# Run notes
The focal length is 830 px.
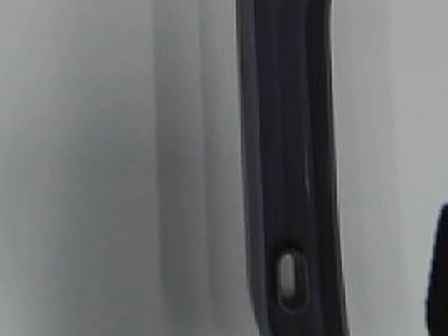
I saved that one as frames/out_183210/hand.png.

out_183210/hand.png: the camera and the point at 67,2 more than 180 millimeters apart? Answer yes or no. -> Yes
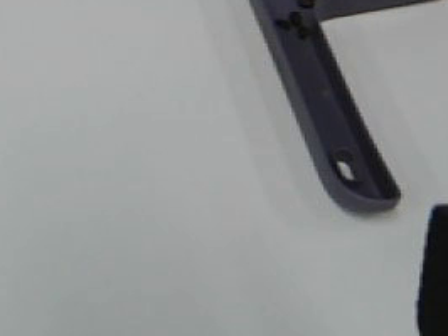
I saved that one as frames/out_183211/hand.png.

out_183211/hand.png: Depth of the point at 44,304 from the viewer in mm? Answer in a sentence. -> The range from the camera to the point at 44,304 is 398 millimeters.
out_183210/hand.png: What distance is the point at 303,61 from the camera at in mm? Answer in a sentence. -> In camera coordinates, the point at 303,61 has a depth of 318 millimeters.
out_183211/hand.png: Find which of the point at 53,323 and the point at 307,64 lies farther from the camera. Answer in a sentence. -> Measured from the camera, the farther of the point at 53,323 and the point at 307,64 is the point at 307,64.
